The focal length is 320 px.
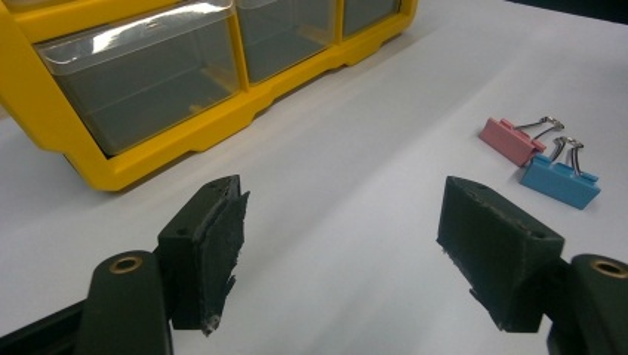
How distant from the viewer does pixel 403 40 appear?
398 mm

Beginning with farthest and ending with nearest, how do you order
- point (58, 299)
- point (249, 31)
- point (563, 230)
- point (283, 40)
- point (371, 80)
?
point (371, 80) > point (283, 40) > point (249, 31) > point (563, 230) > point (58, 299)

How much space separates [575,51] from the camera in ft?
1.24

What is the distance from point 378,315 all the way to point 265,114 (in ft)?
0.65

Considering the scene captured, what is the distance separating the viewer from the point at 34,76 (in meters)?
0.16

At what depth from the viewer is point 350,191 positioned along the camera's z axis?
0.23m

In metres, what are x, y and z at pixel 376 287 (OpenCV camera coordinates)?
(0.036, 0.064, 0.187)

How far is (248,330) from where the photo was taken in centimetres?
17.1

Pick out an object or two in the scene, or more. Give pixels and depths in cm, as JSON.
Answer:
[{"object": "organizer", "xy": [222, 136], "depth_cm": 27.0}]

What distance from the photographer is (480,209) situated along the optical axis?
8.2 cm

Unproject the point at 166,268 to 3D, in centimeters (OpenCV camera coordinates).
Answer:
(-3.2, 2.0, 6.9)

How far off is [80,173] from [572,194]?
326 mm

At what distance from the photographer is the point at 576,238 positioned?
206 mm

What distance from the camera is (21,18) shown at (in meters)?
0.15

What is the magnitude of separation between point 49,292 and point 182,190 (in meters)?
0.10

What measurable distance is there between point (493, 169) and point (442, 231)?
180 mm

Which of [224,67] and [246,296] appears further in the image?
[224,67]

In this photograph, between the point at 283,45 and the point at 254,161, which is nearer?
the point at 254,161
